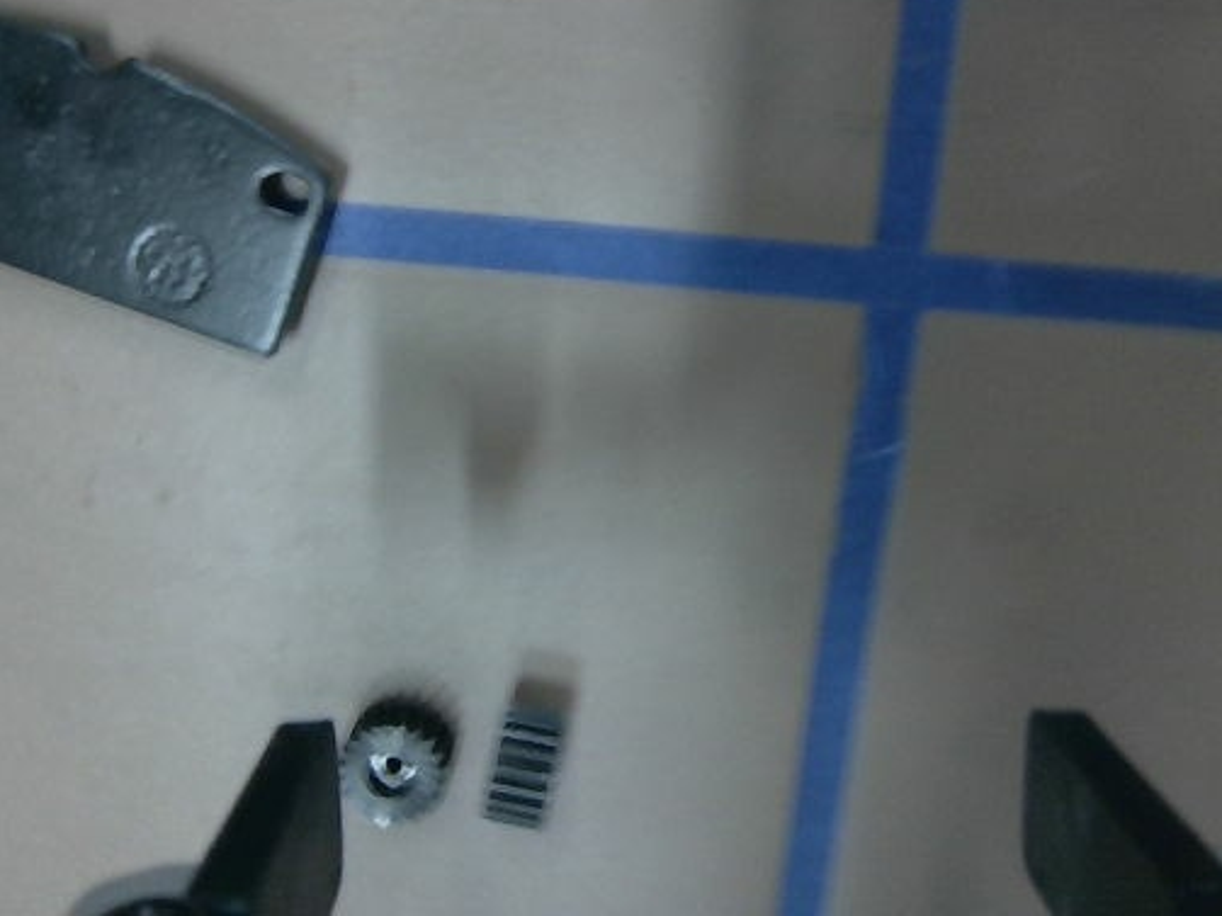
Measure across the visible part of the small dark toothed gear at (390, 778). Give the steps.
Real size ≈ 2.4 cm
Edge pixels: (375, 825), (416, 701)
Apparent size = √((416 - 375)² + (825 - 701)²) = 131 px
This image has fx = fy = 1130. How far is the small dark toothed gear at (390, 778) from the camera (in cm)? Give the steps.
Distance = focal length × real size / apparent size = 1130 × 2.4 / 131 = 20.7 cm
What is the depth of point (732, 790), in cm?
22.3
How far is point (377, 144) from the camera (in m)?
0.203
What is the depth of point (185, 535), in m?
0.218
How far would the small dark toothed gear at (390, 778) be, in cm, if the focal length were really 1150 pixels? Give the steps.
Distance = focal length × real size / apparent size = 1150 × 2.4 / 131 = 21.1 cm
